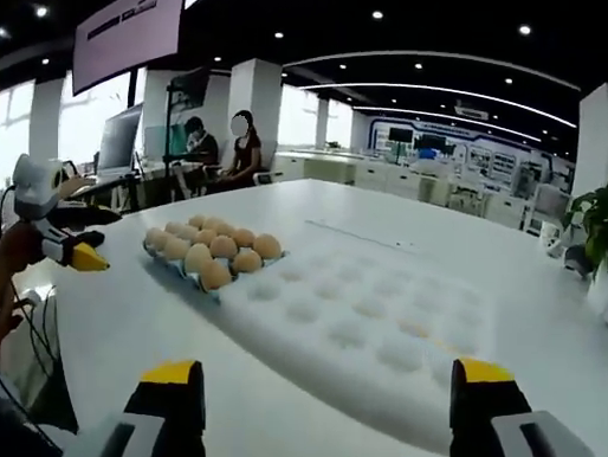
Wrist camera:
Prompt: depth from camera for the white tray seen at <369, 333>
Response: 0.215 meters.

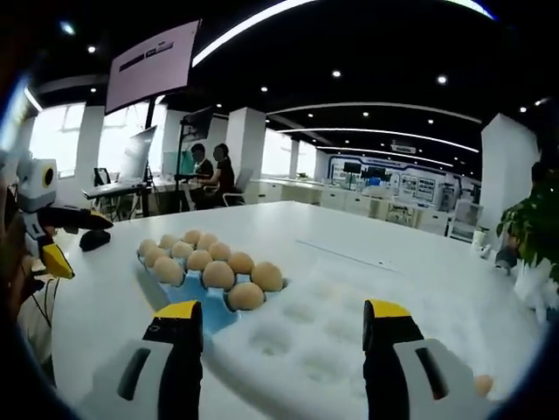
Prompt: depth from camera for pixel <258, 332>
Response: 0.148 meters.

